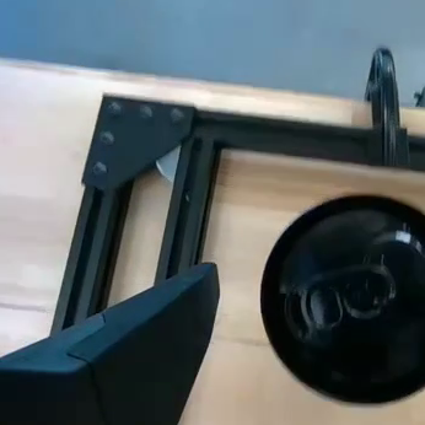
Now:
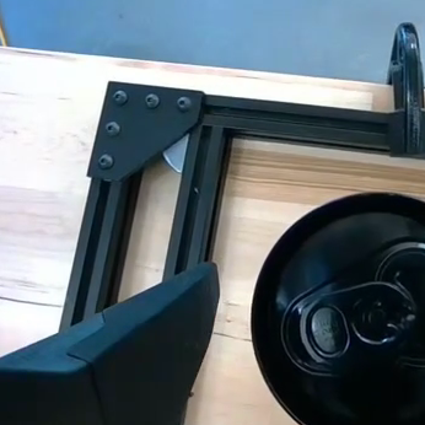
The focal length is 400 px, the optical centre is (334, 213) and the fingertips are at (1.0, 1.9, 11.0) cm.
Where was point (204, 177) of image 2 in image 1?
[195, 185]
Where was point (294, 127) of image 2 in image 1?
[279, 140]
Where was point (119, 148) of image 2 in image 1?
[113, 157]
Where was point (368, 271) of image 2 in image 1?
[358, 258]
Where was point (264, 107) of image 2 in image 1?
[252, 122]
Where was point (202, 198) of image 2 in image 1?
[192, 205]
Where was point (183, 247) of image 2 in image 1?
[174, 252]
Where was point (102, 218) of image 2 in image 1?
[95, 223]
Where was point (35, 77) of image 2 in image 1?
[26, 89]
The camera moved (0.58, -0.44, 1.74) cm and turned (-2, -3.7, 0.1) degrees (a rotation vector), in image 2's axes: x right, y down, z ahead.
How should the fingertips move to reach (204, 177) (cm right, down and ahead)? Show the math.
Same point in image 1: (195, 185)
Lens distortion: small
Corrected for the turn = (195, 185) rotated by (2, 3.7, -0.1) degrees = (223, 172)
Parallax in x = 223 - 204 = 19 px
Pixels from centre = 223 - 334 = -111 px
Depth = (focal length × move right - pixels from centre × move ahead) / parallax = (400 × 0.58 - (-111) × 1.74) / 19 = (232 - (-193.14)) / 19 = 425.14 / 19 = 22.4 cm
Right of the camera = (x - centre x) × depth / focal length = (204 - 334) × 22.4 / 400 = -7.3 cm
Down from the camera = (y - centre y) × depth / focal length = (177 - 213) × 22.4 / 400 = -2.0 cm
From the fingertips = (right, down, depth) - fingertips = (-7.3, -2.0, 22.4) - (1.0, 1.9, 11.0) = (-8.3, -3.9, 11.4) cm
Would the fingertips close on that exact spot? no
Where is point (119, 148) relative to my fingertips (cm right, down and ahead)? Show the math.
Same point in image 1: (113, 157)
Lens distortion: small
Corrected for the turn = (113, 157) rotated by (2, 3.7, -0.1) degrees = (144, 145)
Parallax in x = 144 - 119 = 25 px
Pixels from centre = 144 - 334 = -190 px
Depth = (focal length × move right - pixels from centre × move ahead) / parallax = (400 × 0.58 - (-190) × 1.74) / 25 = (232 - (-330.6)) / 25 = 562.6 / 25 = 22.5 cm
Right of the camera = (x - centre x) × depth / focal length = (119 - 334) × 22.5 / 400 = -12.1 cm
Down from the camera = (y - centre y) × depth / focal length = (148 - 213) × 22.5 / 400 = -3.7 cm
From the fingertips = (right, down, depth) - fingertips = (-12.1, -3.7, 22.5) - (1.0, 1.9, 11.0) = (-13.1, -5.6, 11.5) cm
Would the fingertips close on that exact spot? no
